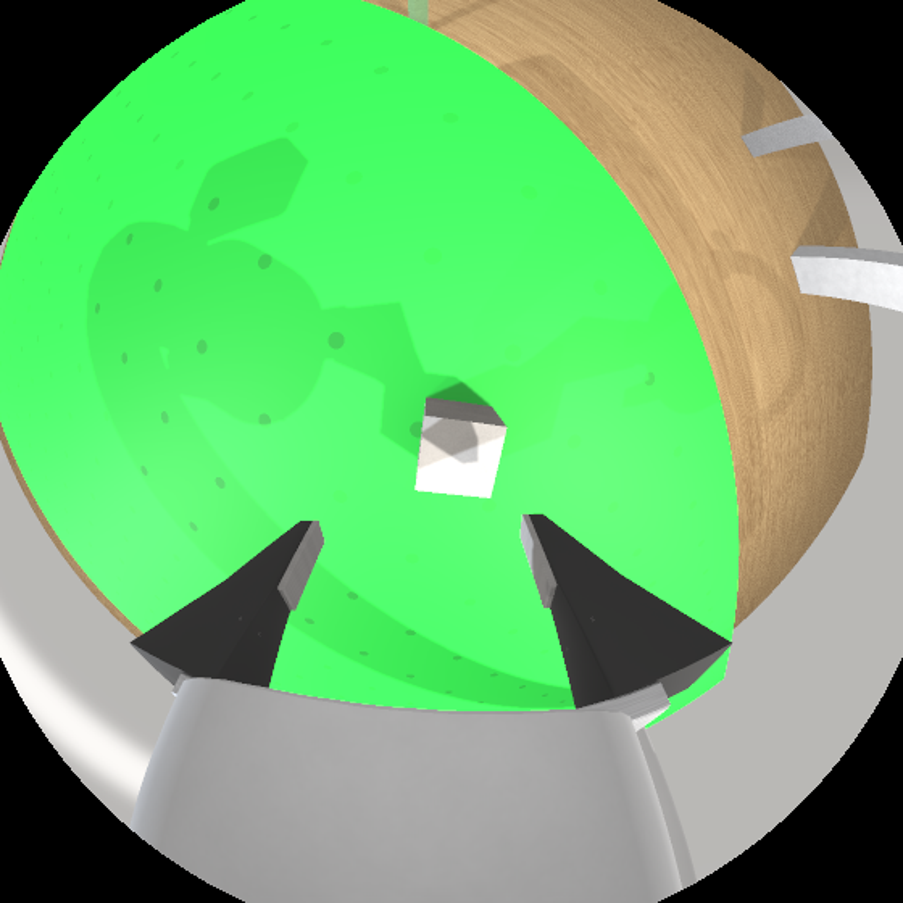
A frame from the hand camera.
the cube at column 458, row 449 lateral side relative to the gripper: right
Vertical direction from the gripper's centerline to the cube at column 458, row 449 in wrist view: up
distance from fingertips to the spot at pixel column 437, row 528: 77 millimeters
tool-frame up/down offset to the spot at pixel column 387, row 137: 165 millimeters up
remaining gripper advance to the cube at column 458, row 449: 30 millimeters
